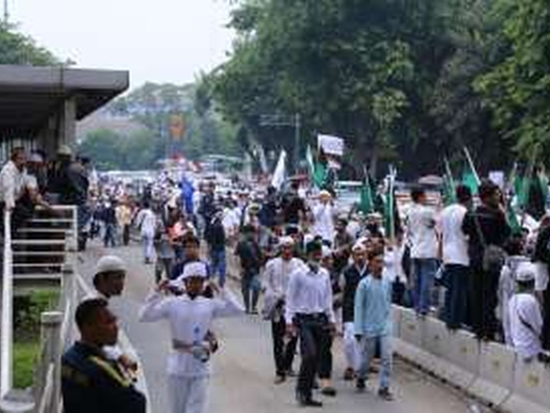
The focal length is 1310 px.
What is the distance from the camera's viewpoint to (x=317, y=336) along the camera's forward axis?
14.9m

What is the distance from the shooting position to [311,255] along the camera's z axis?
15.0m

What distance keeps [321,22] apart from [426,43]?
4628 millimetres

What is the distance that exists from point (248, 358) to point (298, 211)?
8.72m

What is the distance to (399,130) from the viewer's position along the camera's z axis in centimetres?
5752

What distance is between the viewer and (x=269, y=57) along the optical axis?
60.5 m

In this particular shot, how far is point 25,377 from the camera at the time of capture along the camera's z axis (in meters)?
11.5

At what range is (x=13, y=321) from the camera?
15.8 m

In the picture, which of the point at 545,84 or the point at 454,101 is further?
the point at 454,101

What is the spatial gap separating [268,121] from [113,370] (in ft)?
202

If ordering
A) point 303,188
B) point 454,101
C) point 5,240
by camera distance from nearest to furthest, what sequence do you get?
1. point 5,240
2. point 303,188
3. point 454,101

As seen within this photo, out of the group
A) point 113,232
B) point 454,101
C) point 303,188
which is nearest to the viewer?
point 303,188

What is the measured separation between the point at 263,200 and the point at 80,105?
12.3 metres

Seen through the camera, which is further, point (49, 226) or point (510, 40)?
point (510, 40)

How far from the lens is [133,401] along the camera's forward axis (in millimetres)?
6416

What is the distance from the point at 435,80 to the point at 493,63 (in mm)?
3940

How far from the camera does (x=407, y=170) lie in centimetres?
6083

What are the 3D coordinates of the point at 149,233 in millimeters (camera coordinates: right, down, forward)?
(-3243, 684, 33788)

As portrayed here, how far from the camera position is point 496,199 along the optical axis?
14.4 metres

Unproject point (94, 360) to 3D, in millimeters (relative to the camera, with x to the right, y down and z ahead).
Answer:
(-870, 742, 6322)

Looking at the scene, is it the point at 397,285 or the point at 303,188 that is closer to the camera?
the point at 397,285

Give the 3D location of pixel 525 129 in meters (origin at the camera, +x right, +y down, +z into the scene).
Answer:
(6.82, -2.08, 35.67)

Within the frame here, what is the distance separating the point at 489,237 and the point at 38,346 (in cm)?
522
